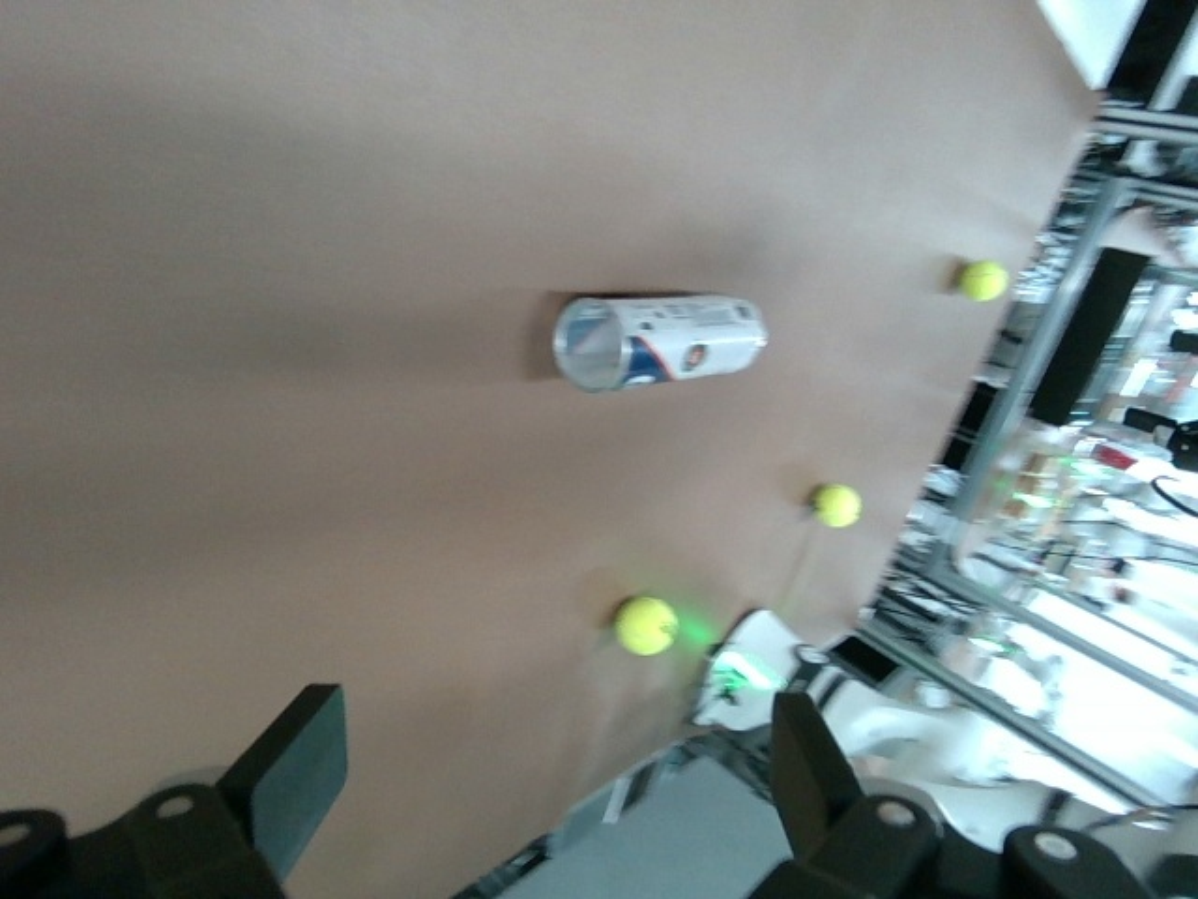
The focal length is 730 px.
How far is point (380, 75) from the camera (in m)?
0.41
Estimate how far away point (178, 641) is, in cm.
46.4
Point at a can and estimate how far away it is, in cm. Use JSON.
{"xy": [659, 341], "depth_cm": 58.0}
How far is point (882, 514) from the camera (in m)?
1.50
